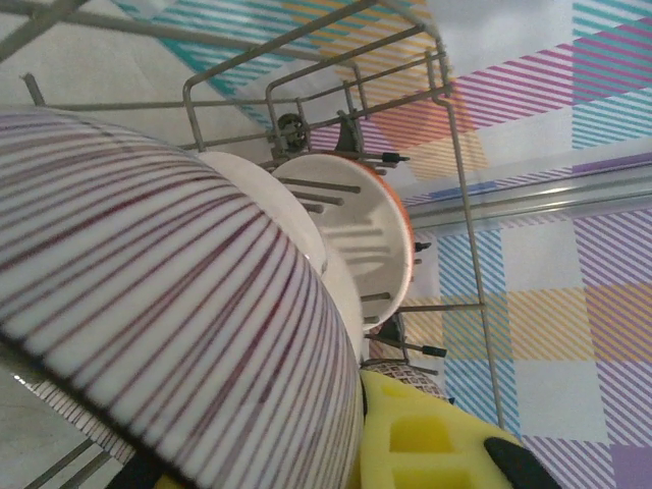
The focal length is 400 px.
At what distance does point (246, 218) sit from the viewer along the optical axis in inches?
2.68

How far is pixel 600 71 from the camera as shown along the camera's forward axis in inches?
13.02

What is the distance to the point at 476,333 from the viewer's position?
0.536 m

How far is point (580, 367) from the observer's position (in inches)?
18.43

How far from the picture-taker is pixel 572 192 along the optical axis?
49.8 centimetres

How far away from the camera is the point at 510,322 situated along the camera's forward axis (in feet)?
1.701

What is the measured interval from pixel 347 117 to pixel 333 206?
0.132 m

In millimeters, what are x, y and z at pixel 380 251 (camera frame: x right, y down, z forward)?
(35, 3, 238)

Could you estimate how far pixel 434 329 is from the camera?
22.25 inches

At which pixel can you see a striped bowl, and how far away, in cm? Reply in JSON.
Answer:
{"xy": [154, 286], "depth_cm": 5.1}

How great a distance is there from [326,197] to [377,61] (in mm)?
159

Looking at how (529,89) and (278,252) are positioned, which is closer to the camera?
(278,252)

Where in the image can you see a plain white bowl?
[307, 218]

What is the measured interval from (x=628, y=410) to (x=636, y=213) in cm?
22.8

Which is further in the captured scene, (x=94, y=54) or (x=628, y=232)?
(x=628, y=232)

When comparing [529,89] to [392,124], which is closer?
[529,89]

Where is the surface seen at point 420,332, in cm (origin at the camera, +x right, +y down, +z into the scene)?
(14.2, 12.5, 57.4)

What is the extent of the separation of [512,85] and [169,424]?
1.286 feet

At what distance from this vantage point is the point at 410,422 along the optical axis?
70 millimetres
